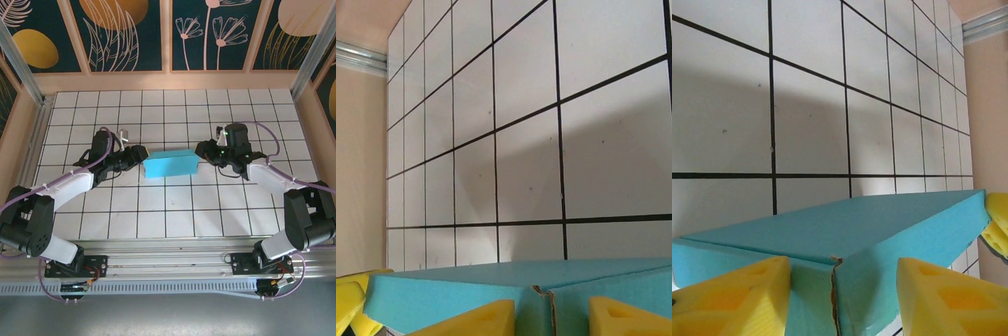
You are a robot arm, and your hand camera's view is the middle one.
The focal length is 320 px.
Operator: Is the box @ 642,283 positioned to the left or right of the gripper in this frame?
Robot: The box @ 642,283? right.
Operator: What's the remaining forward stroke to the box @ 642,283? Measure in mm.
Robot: Around 20 millimetres to go.
